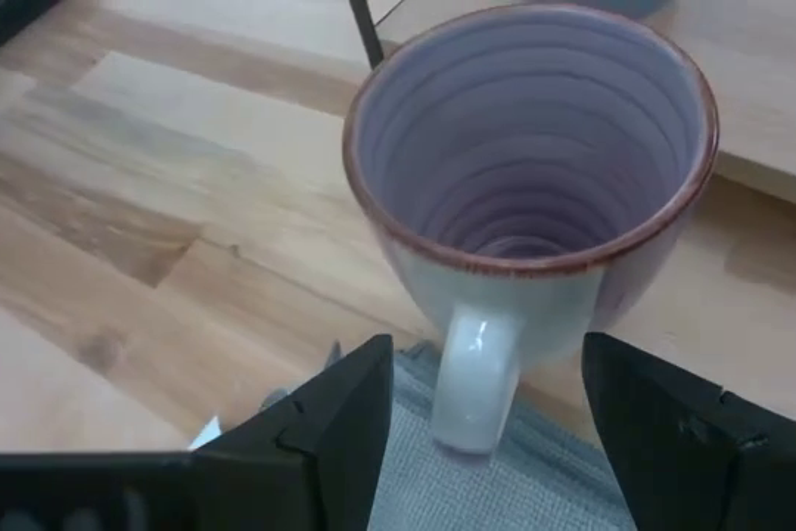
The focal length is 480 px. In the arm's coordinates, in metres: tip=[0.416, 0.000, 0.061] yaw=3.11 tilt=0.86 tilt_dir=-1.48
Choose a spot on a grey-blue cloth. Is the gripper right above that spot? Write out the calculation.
Grey-blue cloth: at (544, 487)
Going straight down, the gripper lands at: (488, 349)
Error right in the image ≈ 0.014 m
Error up in the image ≈ -0.025 m
Image right, in the arm's axes = (cos(yaw), sin(yaw)) = (cos(3.11), sin(3.11)) = (-1.000, 0.032)
Image up, in the arm's axes = (-sin(yaw), cos(yaw)) = (-0.032, -1.000)
Move = error right × image right + error up × image up = 0.014 × (-1.000, 0.032) + (-0.025) × (-0.032, -1.000) = (-0.013, 0.025) m
New position = tip + move = (0.416, 0.000) + (-0.013, 0.025) = (0.403, 0.025) m
Distance to move = √((-0.013)² + 0.025²) = 0.028 m
Lined up (within 0.02 m)? 0.028 ≥ 0.02, so no
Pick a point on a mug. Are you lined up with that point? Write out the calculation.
Mug: at (531, 134)
Going straight down, the gripper lands at: (488, 349)
Error right in the image ≈ 0.017 m
Error up in the image ≈ 0.078 m
Image right, in the arm's axes = (cos(yaw), sin(yaw)) = (cos(3.11), sin(3.11)) = (-1.000, 0.032)
Image up, in the arm's axes = (-sin(yaw), cos(yaw)) = (-0.032, -1.000)
Move = error right × image right + error up × image up = 0.017 × (-1.000, 0.032) + 0.078 × (-0.032, -1.000) = (-0.019, -0.077) m
New position = tip + move = (0.416, 0.000) + (-0.019, -0.077) = (0.397, -0.077) m
Distance to move = √((-0.019)² + (-0.077)²) = 0.079 m
Lined up (within 0.02 m)? 0.079 ≥ 0.02, so no
